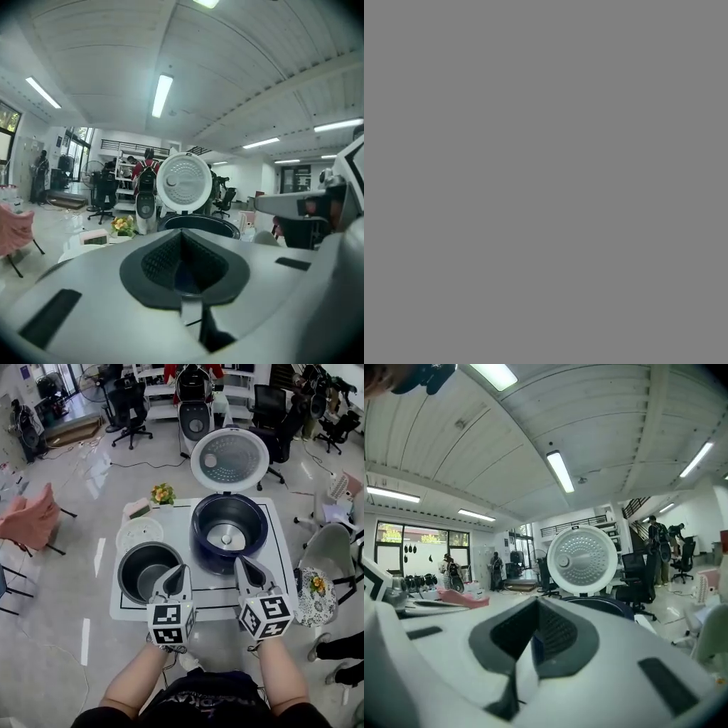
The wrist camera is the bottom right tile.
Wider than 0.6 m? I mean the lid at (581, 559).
no
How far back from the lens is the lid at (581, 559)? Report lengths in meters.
0.401 m
